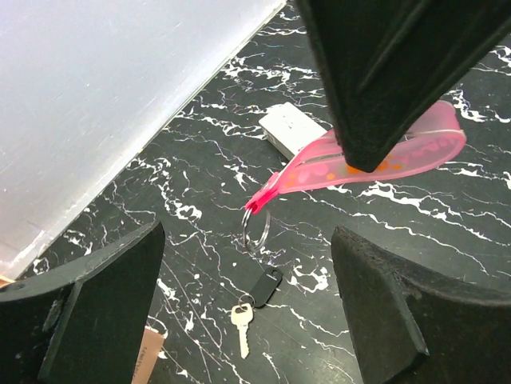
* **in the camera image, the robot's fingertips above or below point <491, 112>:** below
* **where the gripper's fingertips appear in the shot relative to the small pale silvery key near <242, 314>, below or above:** above
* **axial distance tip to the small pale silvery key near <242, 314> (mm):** 35
